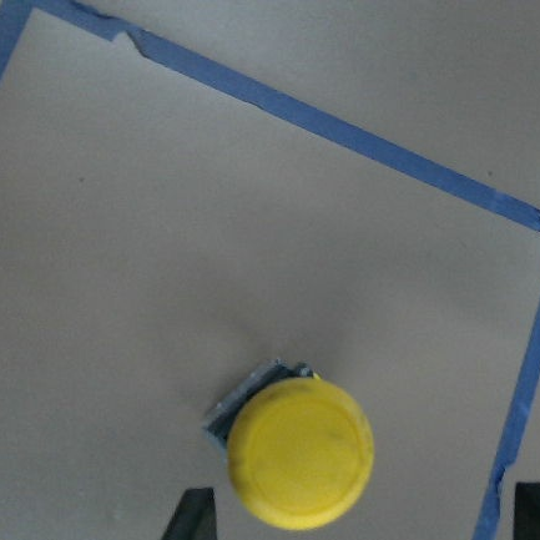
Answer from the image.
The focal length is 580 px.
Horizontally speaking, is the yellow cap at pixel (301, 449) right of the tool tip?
no
